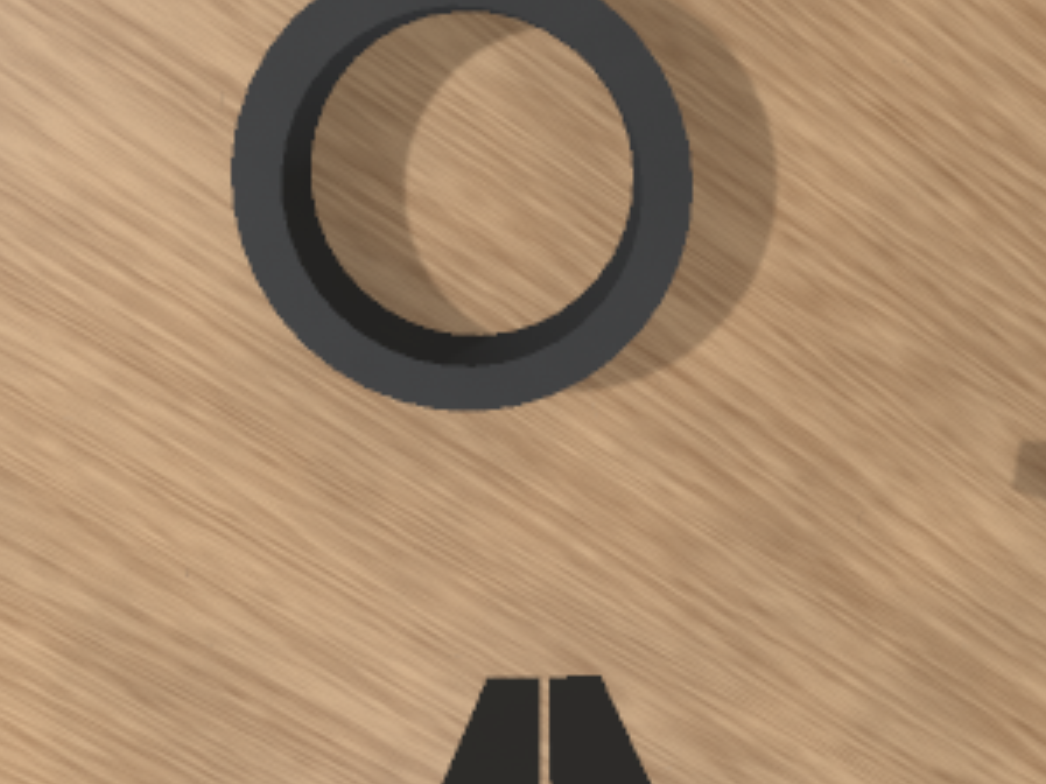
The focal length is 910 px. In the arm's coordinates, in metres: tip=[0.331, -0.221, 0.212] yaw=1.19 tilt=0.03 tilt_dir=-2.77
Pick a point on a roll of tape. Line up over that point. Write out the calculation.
Roll of tape: pixel (316, 267)
Where the gripper would land: (550, 375)
Error right in the picture ≈ -0.052 m
Error up in the picture ≈ 0.032 m
Picture right, in the arm's axes = (cos(yaw), sin(yaw)) = (cos(1.19), sin(1.19)) = (0.372, 0.928)
Picture up, in the arm's axes = (-sin(yaw), cos(yaw)) = (-0.928, 0.372)
Move = error right × picture right + error up × picture up = -0.052 × (0.372, 0.928) + 0.032 × (-0.928, 0.372) = (-0.049, -0.036) m
Target = tip + move = (0.331, -0.221) + (-0.049, -0.036) = (0.282, -0.257) m
Length of the move = √((-0.049)² + (-0.036)²) = 0.061 m
Already lined up (within 0.02 m)? 0.061 ≥ 0.02, so no
